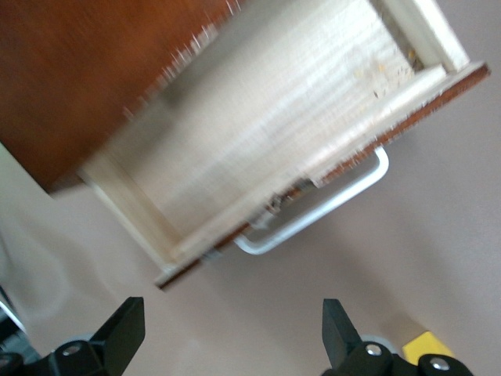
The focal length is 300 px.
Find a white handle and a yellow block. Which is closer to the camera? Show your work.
White handle: pixel (358, 183), depth ≈ 27.7 cm
Yellow block: pixel (427, 344), depth ≈ 44.7 cm
Compare the depths: 27.7 < 44.7
Closer: white handle
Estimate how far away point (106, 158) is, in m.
0.322
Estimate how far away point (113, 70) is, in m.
0.224
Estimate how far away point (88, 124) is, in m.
0.242
